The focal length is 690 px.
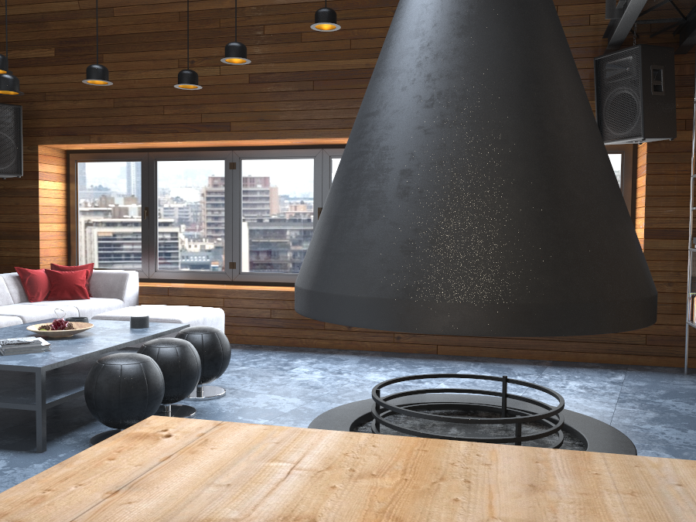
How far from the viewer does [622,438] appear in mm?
2338

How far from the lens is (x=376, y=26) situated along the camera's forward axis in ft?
20.3

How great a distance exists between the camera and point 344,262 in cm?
200

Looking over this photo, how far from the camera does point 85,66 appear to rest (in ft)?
22.6

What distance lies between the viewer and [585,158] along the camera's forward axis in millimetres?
1993

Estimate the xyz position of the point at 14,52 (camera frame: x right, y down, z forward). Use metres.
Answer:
(-3.45, -2.15, 7.08)

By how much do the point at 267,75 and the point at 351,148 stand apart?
4.53m

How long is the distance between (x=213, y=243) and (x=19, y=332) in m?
2.86

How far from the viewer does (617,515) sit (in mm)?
977

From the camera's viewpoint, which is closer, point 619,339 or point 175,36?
point 619,339

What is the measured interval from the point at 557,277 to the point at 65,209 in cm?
679

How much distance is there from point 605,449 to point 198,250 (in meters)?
5.58

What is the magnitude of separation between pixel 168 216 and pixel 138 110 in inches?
45.2

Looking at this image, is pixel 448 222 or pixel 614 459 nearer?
pixel 614 459

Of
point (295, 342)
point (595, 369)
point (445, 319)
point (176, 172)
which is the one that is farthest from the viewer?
point (176, 172)

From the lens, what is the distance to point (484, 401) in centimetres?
282

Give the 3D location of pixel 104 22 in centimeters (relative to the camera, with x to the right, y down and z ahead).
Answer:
(-243, -237, 682)

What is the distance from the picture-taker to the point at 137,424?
4.58 ft

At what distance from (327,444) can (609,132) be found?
4771 millimetres

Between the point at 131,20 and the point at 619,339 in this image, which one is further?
the point at 131,20

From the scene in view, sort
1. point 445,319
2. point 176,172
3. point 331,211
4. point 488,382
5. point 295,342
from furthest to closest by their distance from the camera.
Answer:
point 176,172
point 295,342
point 488,382
point 331,211
point 445,319

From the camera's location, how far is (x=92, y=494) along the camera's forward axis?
1.03 metres

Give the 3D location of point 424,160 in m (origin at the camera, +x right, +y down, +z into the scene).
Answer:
(0.22, -0.29, 1.95)
